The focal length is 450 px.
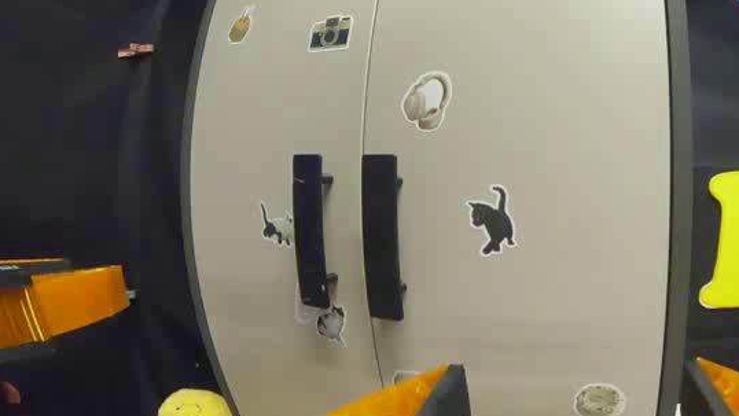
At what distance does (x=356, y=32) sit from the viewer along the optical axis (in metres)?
0.382

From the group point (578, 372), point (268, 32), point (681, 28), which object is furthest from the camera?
point (268, 32)

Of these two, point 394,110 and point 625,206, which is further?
point 394,110

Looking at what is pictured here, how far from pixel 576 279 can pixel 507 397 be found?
14.4cm

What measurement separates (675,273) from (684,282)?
1.1cm

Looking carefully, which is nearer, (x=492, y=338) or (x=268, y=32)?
(x=492, y=338)

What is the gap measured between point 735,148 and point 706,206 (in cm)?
14.5

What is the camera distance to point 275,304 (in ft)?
1.514

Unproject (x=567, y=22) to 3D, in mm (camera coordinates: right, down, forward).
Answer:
(142, -164, 285)

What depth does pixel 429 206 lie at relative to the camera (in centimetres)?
35.7

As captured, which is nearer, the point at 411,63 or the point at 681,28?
the point at 681,28

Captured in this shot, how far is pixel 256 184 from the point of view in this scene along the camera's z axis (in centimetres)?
45.3

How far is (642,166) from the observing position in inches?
10.53

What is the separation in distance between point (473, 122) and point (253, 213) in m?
0.257

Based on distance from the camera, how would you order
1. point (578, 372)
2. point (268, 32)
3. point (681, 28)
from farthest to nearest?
point (268, 32) > point (578, 372) > point (681, 28)

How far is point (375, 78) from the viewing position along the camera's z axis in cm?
37.3

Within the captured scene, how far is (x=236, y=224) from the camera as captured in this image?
1.557ft

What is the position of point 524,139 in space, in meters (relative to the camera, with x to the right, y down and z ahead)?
(0.115, -0.059, 0.312)

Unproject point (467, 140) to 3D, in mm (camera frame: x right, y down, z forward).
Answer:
(76, -60, 335)

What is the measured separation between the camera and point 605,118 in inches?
10.95

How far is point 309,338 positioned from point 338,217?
0.499 ft

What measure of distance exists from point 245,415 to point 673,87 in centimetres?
65.7

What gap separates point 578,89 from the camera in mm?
286
